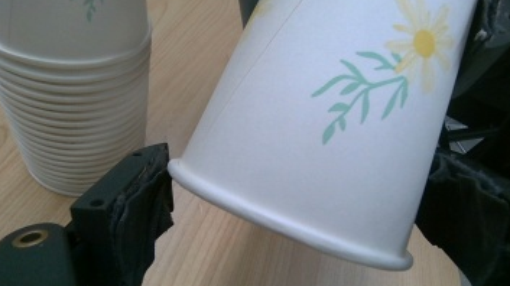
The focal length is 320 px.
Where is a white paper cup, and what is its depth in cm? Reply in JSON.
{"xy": [308, 156], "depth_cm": 6.6}
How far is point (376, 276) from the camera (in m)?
0.223
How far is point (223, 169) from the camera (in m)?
0.070
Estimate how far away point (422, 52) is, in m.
0.068
